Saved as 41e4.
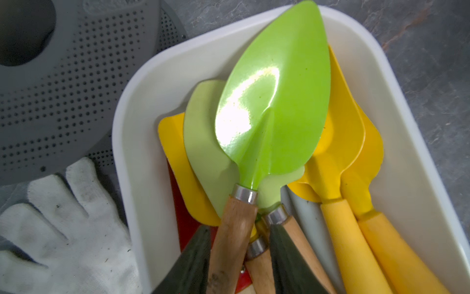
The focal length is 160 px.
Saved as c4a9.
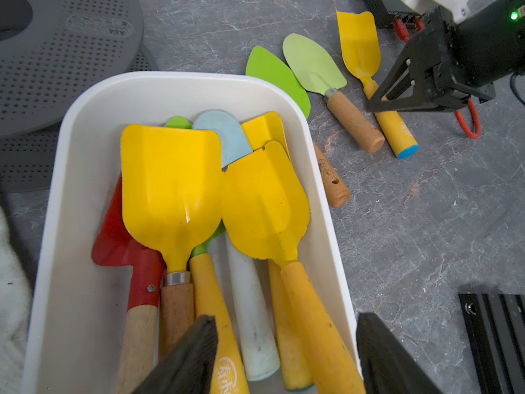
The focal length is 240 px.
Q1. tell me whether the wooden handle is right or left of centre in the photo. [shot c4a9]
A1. right

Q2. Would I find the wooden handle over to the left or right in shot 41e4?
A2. right

